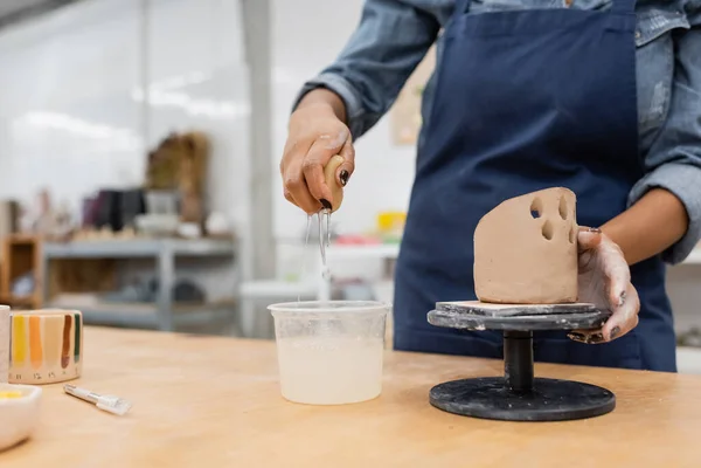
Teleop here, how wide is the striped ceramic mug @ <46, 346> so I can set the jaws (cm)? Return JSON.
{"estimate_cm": 10.1}
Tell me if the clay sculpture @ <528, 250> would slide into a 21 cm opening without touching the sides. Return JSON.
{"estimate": true}
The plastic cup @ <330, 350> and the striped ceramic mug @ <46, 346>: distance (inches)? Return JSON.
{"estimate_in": 12.8}
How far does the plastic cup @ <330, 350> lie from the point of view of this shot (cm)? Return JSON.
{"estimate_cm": 108.1}
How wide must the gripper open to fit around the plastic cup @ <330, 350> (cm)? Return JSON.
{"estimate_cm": 10.8}
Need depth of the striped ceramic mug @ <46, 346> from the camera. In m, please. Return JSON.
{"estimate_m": 1.171}
